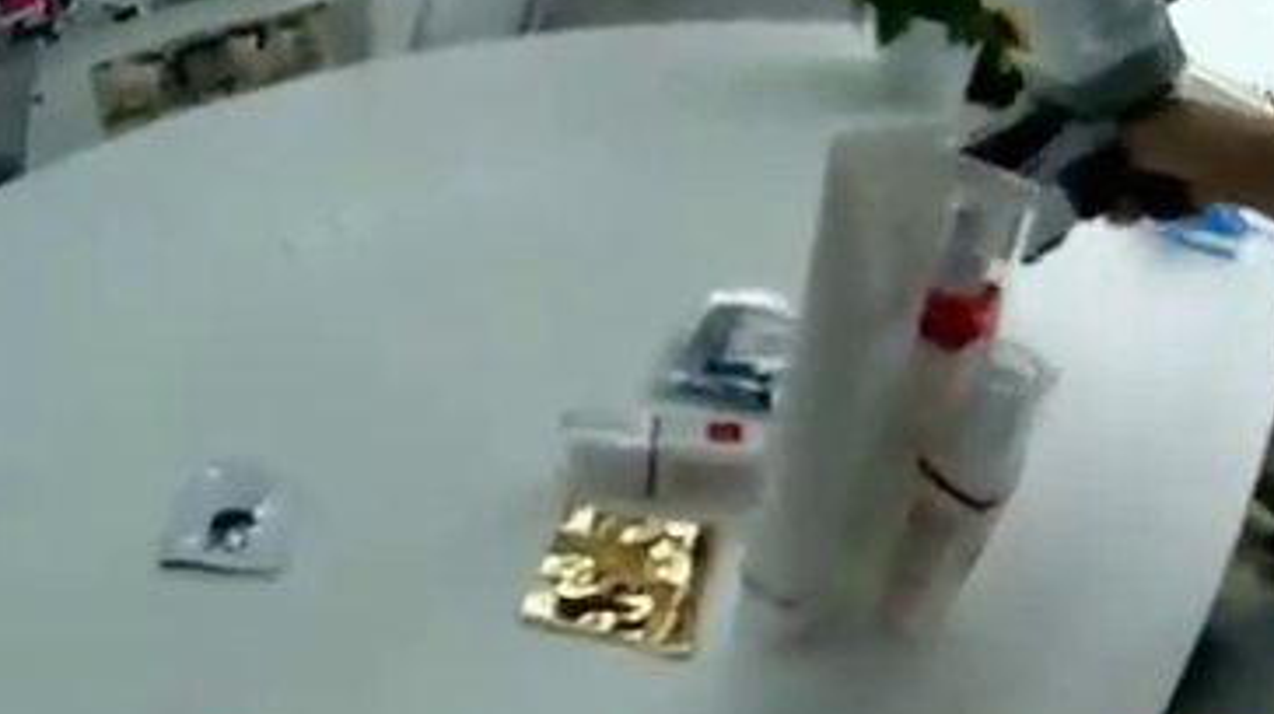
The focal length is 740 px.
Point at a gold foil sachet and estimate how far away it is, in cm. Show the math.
Location: (621, 575)
Opposite edges: (542, 558), (699, 593)
Size in pixels = sqrt((699 - 542)^2 + (593 - 558)^2) = 161 px
Physical size: about 6.3 cm
Depth = focal length * physical size / size in pixels = 740 * 6.3 / 161 = 29.0 cm
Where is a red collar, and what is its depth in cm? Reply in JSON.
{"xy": [960, 316], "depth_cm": 20.6}
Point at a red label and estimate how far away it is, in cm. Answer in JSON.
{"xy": [726, 432], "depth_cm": 30.6}
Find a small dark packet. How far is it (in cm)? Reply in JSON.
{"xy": [222, 519], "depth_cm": 28.3}
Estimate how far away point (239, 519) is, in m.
0.28
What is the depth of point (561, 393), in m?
0.36
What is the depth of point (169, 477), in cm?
29.8
